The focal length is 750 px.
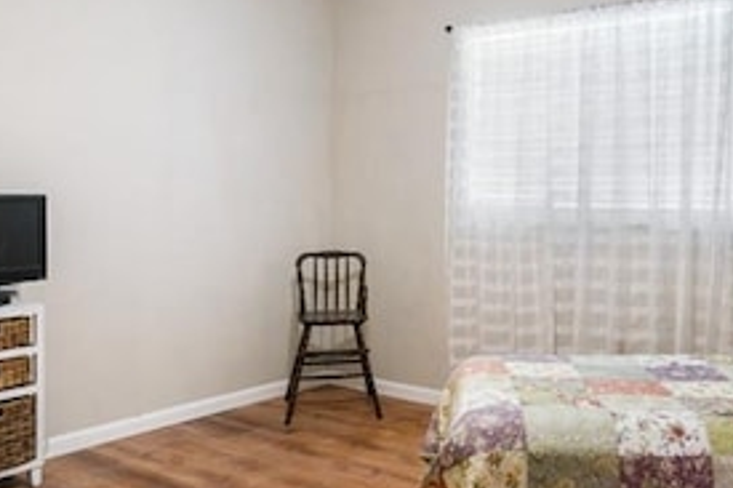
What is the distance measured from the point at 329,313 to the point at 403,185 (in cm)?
88

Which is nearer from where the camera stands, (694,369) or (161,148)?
(694,369)

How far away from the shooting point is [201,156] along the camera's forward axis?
439cm

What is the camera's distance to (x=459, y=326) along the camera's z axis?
4.21 metres

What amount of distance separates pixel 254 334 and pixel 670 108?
273cm

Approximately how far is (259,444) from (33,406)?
1005 millimetres

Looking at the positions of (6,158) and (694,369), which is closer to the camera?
(694,369)

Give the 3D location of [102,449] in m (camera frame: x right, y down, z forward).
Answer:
(-1.22, 0.98, 4.00)

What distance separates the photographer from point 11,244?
138 inches

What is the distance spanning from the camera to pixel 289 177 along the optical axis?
15.7 feet

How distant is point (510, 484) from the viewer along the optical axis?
83.5 inches

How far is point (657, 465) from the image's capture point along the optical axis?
2046mm

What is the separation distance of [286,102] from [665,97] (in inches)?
91.9

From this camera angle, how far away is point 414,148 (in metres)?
4.52

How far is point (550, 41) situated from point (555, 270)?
1.21m

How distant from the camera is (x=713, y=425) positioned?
2.08m

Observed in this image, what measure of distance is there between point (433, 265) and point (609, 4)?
1.79 metres

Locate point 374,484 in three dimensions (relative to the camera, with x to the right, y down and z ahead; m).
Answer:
(0.06, 1.03, 3.34)

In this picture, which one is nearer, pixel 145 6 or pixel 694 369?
pixel 694 369

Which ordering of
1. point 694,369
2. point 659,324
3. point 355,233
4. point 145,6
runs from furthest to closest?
point 355,233 → point 145,6 → point 659,324 → point 694,369

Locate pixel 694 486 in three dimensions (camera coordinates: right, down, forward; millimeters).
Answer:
(934, 691, 2016)

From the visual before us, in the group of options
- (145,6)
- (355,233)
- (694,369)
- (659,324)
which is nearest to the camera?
(694,369)

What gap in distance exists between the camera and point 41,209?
3.60 m
